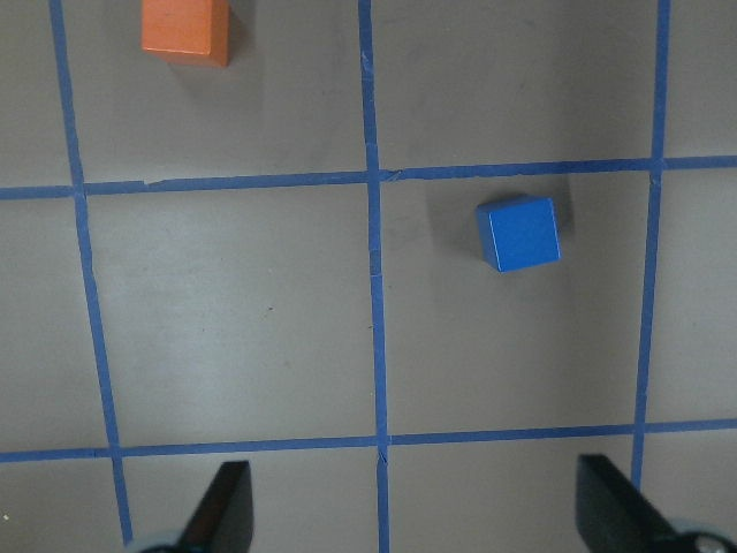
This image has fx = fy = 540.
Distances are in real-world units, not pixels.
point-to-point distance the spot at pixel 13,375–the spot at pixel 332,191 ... 0.330 m
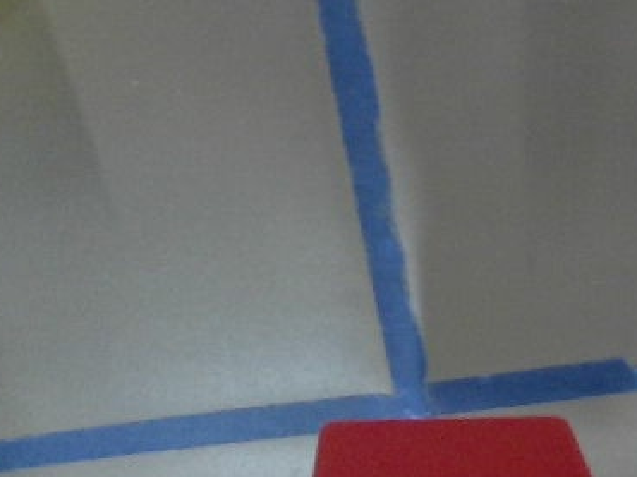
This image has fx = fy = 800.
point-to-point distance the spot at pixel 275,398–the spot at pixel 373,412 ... 0.027 m
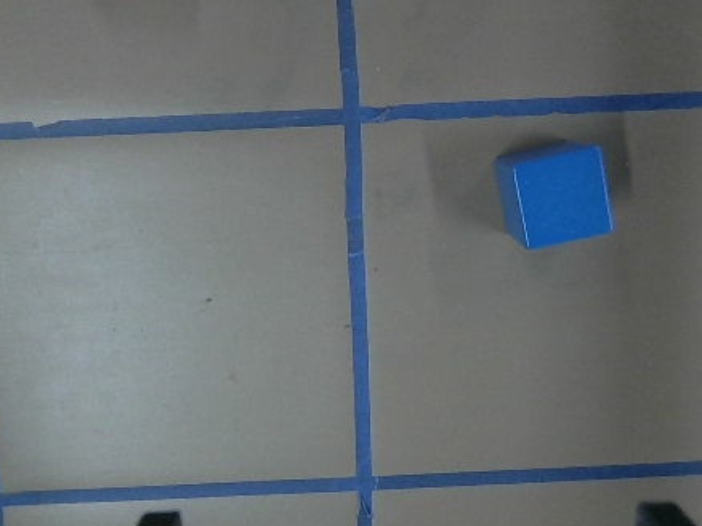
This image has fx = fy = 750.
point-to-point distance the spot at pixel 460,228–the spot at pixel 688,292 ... 0.152 m
